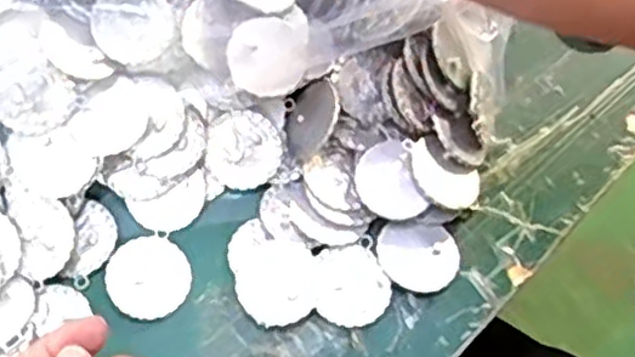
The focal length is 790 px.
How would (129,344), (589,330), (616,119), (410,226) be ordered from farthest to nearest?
1. (589,330)
2. (616,119)
3. (410,226)
4. (129,344)

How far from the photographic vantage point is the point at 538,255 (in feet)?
1.265

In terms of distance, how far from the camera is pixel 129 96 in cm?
35.9

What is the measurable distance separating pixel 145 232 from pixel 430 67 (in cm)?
15.5

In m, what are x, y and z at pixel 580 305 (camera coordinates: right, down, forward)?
(0.364, 0.176, 1.157)

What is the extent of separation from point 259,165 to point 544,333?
903 millimetres

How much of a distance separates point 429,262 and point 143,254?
131 millimetres

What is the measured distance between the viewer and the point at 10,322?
13.16 inches

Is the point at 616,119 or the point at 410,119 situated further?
the point at 616,119

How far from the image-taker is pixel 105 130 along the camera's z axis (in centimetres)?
35.7

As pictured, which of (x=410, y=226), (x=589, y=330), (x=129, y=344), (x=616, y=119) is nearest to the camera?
(x=129, y=344)

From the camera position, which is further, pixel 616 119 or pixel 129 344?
pixel 616 119

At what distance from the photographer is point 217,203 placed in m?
0.377

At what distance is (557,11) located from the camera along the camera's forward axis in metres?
0.278

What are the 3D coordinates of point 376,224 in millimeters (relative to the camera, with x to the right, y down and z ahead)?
(27, 21, 374)

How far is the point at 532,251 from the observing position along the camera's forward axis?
38.6 cm

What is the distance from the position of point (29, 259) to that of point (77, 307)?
0.102ft

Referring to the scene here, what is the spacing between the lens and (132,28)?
356 millimetres

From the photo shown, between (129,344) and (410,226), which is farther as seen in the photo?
(410,226)

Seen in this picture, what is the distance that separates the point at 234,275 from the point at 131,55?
4.37 inches

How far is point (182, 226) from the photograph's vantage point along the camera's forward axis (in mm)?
369

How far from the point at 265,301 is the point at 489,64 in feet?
0.528

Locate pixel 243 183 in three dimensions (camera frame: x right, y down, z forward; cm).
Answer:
(-3.6, 0.2, 37.8)
